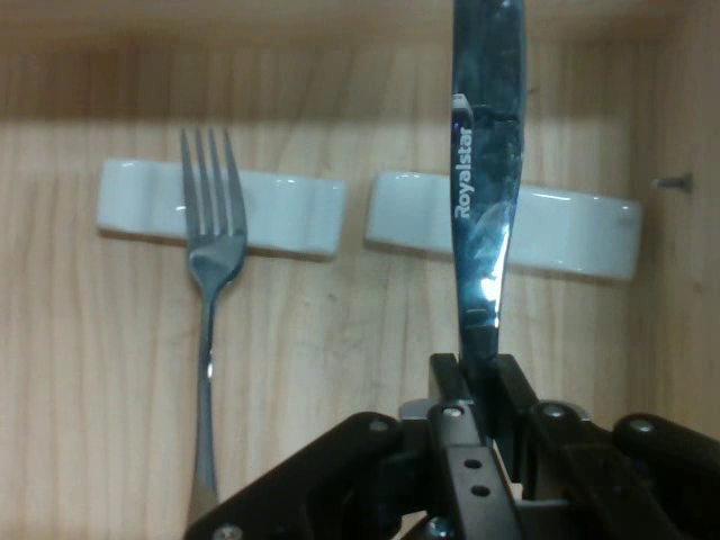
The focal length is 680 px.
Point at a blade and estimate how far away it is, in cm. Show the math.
Location: (488, 61)
Edge pixels: (452, 209), (515, 210)
Size in the image = sqrt((515 - 452)**2 + (210 - 209)**2) = 63 px
Actual size ~ 1.6 cm
Distance = focal length * actual size / size in the image = 680 * 1.6 / 63 = 17.3 cm
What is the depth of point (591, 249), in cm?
29.5
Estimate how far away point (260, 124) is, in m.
0.321
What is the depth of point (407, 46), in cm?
31.3
